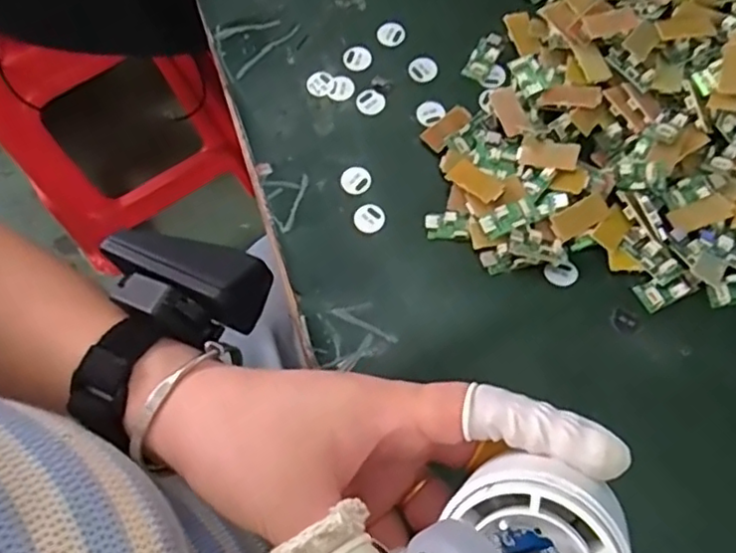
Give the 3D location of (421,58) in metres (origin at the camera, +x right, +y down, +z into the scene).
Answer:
(0.033, -0.134, 0.396)

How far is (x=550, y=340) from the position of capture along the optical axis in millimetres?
331

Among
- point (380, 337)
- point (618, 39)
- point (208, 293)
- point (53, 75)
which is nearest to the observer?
point (208, 293)

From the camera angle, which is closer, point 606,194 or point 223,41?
point 606,194

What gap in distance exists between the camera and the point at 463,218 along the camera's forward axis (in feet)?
1.159

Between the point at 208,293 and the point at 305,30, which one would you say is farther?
the point at 305,30

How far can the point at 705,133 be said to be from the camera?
1.171ft

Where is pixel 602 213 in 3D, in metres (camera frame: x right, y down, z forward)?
(0.126, -0.034, 0.347)

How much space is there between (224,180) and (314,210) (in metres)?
0.795

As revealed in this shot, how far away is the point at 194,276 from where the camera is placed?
25.7cm

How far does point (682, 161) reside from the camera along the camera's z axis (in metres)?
0.358

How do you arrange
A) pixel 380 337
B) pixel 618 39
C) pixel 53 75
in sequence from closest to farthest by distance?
pixel 380 337 < pixel 618 39 < pixel 53 75

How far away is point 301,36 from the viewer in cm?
40.3

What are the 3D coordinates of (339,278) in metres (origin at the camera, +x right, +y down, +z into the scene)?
(-0.015, 0.001, 0.346)

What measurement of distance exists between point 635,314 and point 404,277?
4.68 inches

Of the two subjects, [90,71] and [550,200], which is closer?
[550,200]

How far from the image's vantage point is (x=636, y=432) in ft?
1.048

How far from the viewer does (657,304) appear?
1.071 ft

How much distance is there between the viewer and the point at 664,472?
31.5 centimetres

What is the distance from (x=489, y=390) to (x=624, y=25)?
258 millimetres

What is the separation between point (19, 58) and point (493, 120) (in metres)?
0.638

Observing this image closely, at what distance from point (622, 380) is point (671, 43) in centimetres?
19.7

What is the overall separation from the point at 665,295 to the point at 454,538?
0.692 ft
